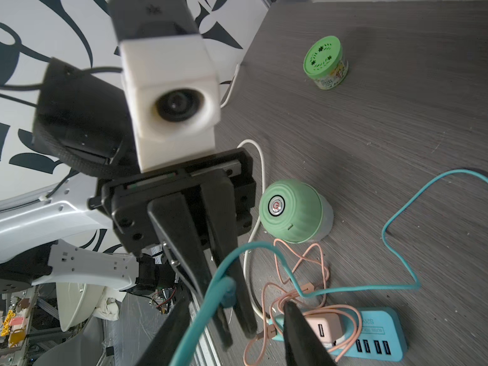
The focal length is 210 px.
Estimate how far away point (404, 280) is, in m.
0.273
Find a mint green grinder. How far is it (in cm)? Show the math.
Location: (296, 213)
Endpoints: (285, 240), (307, 184)
Span in the image = √((307 - 285)² + (240 - 184)²) = 60 px
Real span ≈ 8.1 cm
Distance from the camera = focal length × real span / span in the image = 210 × 8.1 / 60 = 28.4 cm
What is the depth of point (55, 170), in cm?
59.8
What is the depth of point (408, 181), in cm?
29.4
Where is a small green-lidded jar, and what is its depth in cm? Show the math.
Location: (326, 63)
Endpoints: (312, 46), (343, 79)
Span in the image = √((343 - 312)² + (79 - 46)²) = 45 px
Real span ≈ 8.1 cm
Distance from the camera = focal length × real span / span in the image = 210 × 8.1 / 45 = 37.8 cm
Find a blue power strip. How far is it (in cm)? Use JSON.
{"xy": [380, 343], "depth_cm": 25.2}
